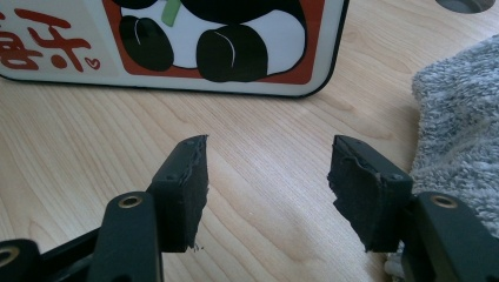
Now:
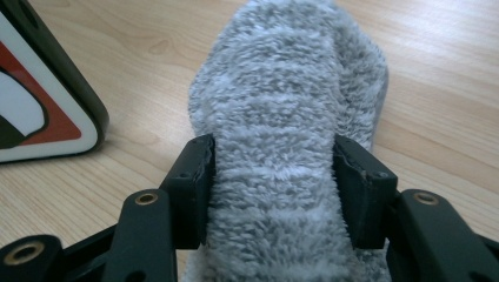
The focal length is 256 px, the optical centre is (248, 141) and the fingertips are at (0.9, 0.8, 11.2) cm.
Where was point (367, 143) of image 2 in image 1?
out of view
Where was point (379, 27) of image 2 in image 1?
out of view
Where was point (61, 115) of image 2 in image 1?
[309, 64]
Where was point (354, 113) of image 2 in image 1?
out of view
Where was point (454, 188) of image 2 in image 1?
out of view
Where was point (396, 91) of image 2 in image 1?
out of view
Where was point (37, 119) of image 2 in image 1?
[289, 63]
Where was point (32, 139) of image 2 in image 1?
[270, 78]
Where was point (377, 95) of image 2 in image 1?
out of view
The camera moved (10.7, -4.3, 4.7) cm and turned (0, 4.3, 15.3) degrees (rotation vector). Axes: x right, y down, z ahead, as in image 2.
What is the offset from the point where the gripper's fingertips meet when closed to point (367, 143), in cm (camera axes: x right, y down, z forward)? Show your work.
Same point in image 1: out of view, so can't triangulate
Depth by eye ~ 10.6 cm
Right of the camera = (x - centre x) * depth / focal length = (367 - 248) * 10.6 / 256 = 4.9 cm
Down from the camera = (y - centre y) * depth / focal length = (143 - 141) * 10.6 / 256 = 0.1 cm
Offset = (right, down, depth) - fingertips = (4.9, 0.1, 10.6) - (0.9, 0.8, 11.2) = (4.0, -0.7, -0.6) cm
Would closing now pinch that exact spot? maybe
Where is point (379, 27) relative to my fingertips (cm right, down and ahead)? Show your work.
Same point in image 1: out of view, so can't triangulate
Depth by eye ~ 16.2 cm
Right of the camera = (x - centre x) * depth / focal length = (379 - 248) * 16.2 / 256 = 8.3 cm
Down from the camera = (y - centre y) * depth / focal length = (27 - 141) * 16.2 / 256 = -7.2 cm
Offset = (right, down, depth) - fingertips = (8.3, -7.2, 16.2) - (0.9, 0.8, 11.2) = (7.4, -8.0, 5.0) cm
Would closing now pinch that exact spot? no
